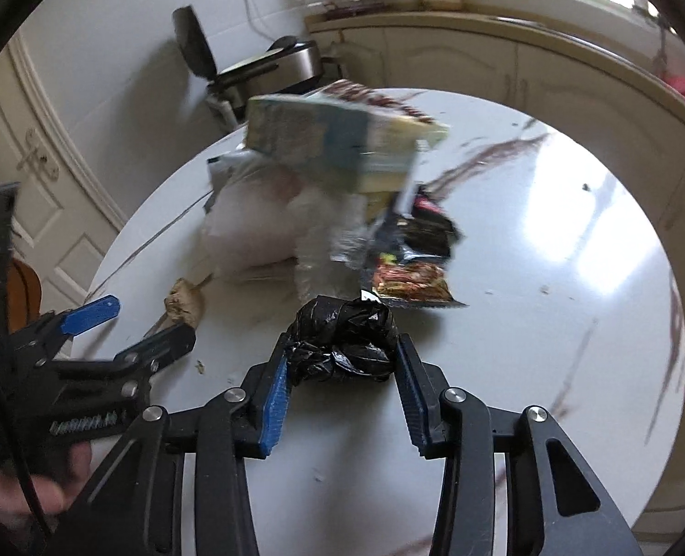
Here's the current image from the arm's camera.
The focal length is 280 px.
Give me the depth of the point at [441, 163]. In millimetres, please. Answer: 197 mm
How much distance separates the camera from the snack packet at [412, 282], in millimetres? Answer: 116 mm
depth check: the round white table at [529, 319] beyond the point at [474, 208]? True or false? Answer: False
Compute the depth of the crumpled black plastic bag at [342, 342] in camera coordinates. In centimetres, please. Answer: 11.1 cm
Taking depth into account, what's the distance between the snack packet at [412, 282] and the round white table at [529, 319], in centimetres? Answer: 6.6 cm
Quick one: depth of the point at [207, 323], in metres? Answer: 0.158 m
